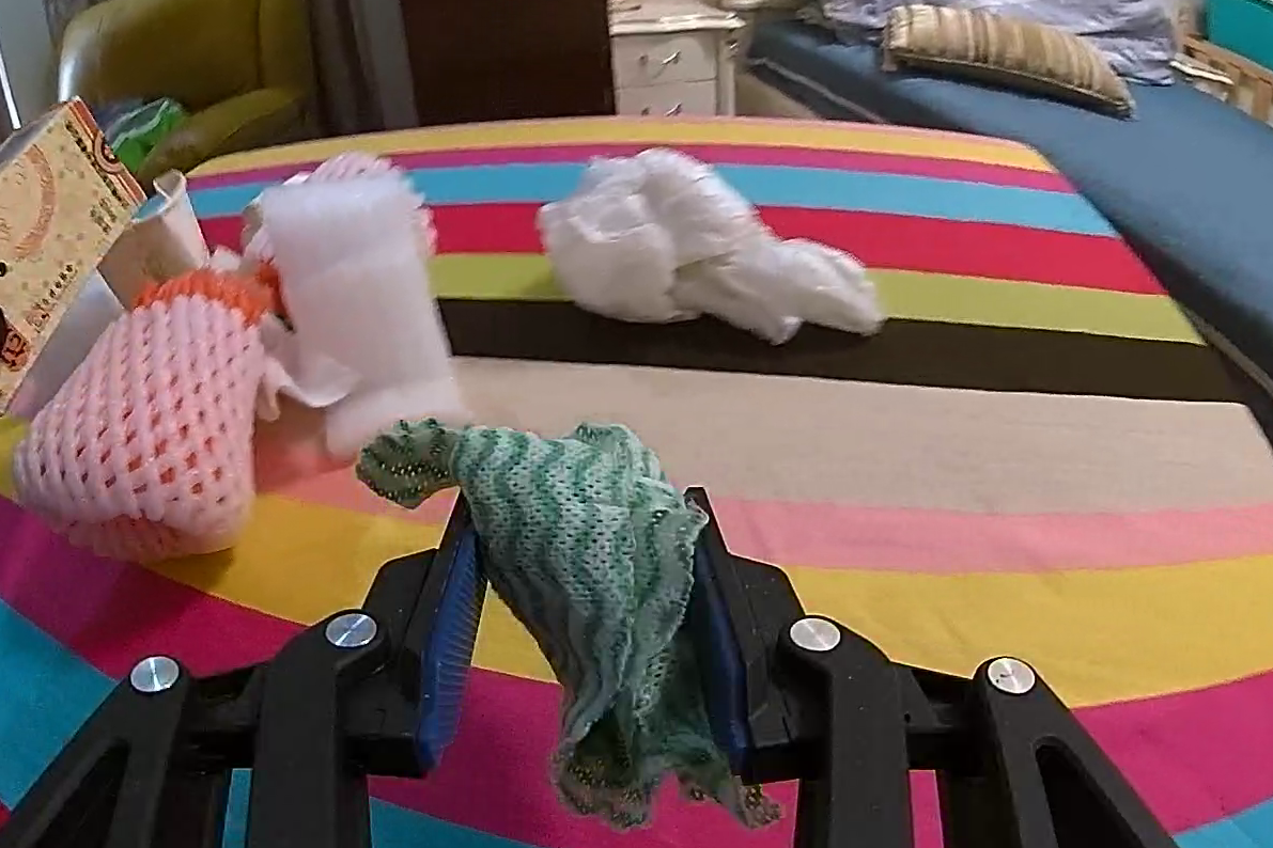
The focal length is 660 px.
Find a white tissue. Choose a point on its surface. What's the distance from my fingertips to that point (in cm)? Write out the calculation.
Where the fingertips would meet: at (588, 527), depth ≈ 12.9 cm
White tissue: at (655, 237), depth ≈ 24.3 cm
Forward = object depth - fingertip depth = 24.3 - 12.9 = 11.4 cm
Right of the fingertips ≈ 2.6 cm
Down from the fingertips ≈ -7.7 cm
Distance = √(forward² + right² + down²) = √(11.4² + 2.6² + (-7.7)²) = 14.0 cm
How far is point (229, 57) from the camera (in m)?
1.388
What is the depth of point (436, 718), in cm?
6.9
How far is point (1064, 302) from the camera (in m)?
0.260
